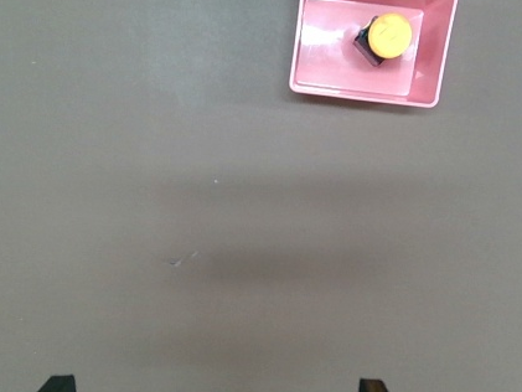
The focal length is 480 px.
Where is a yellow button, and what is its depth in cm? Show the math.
Pixel: (389, 31)
Edges: (390, 13), (390, 57)
Apparent size = 57 - 13 = 44 px
Physical size ≈ 3.9 cm
Distance from the camera = focal length * physical size / apparent size = 480 * 3.9 / 44 = 42.5 cm
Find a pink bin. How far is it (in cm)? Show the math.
Pixel: (340, 3)
Edges: (297, 29), (447, 48)
Apparent size = sqrt((447 - 297)^2 + (48 - 29)^2) = 151 px
Physical size ≈ 15.0 cm
Distance from the camera = focal length * physical size / apparent size = 480 * 15.0 / 151 = 47.7 cm
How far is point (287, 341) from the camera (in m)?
0.600
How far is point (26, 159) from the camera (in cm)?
54.8
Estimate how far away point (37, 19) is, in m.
0.510
